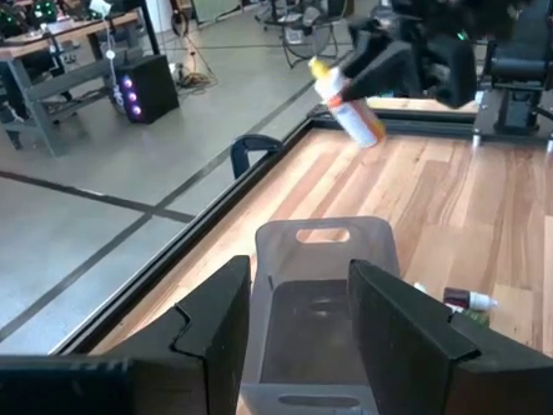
estimated depth of the bin at pixel (320, 308) (m):
0.43
the spot at (145, 120) depth from viewpoint (m):
3.50
estimated depth of the spot at (184, 100) (m):
3.89
depth difference (the spot at (226, 1) farther than the spot at (162, 59)) (m):
2.32
